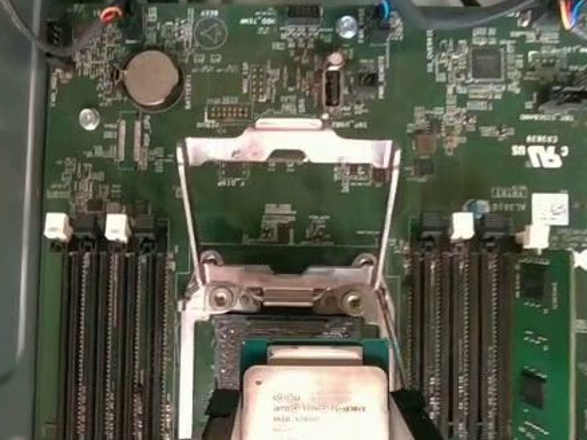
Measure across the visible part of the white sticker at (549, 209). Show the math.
Real span ≈ 1.3 cm
Endpoints: (532, 209), (567, 209)
Apparent span = 567 − 532 = 35 px
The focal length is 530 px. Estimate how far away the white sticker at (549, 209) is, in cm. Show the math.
Distance from the camera = focal length × real span / apparent span = 530 × 1.3 / 35 = 19.7 cm
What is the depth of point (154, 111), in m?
0.194
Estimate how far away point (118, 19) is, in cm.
18.1
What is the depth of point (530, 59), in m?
0.194
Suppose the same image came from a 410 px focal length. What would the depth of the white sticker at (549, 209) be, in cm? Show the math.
Distance from the camera = focal length × real span / apparent span = 410 × 1.3 / 35 = 15.2 cm
